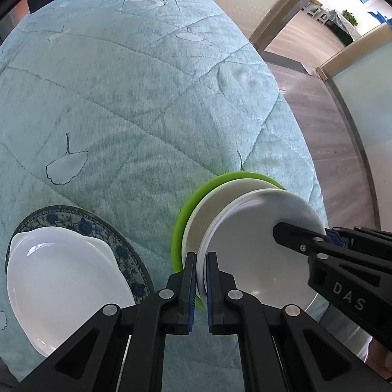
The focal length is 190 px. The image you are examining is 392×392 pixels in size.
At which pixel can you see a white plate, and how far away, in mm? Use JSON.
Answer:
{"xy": [61, 283], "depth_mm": 132}

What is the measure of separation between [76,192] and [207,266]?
145mm

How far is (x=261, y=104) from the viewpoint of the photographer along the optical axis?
0.761ft

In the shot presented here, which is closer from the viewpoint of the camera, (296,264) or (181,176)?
(296,264)

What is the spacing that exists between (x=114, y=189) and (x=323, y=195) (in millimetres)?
1092

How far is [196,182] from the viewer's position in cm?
19.1

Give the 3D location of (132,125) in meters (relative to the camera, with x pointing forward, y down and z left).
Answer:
(0.182, -0.076, 0.068)

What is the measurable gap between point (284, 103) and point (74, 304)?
382 millimetres

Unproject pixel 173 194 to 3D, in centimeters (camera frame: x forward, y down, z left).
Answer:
(18.3, -0.2, 2.2)

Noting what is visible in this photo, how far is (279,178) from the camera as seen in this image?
0.717ft

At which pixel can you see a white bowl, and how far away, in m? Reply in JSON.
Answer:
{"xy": [251, 250], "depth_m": 0.133}

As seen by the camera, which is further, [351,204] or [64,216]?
[351,204]

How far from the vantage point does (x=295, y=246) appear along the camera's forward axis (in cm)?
12.1

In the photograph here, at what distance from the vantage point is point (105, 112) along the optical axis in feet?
0.578

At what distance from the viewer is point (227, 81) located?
224 millimetres

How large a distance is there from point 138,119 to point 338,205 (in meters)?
1.238

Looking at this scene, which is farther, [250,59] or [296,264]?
[250,59]

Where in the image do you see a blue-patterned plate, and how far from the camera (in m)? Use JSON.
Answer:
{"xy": [89, 223], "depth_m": 0.147}

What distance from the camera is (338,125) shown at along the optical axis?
1.091 metres

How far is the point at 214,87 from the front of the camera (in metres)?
0.217
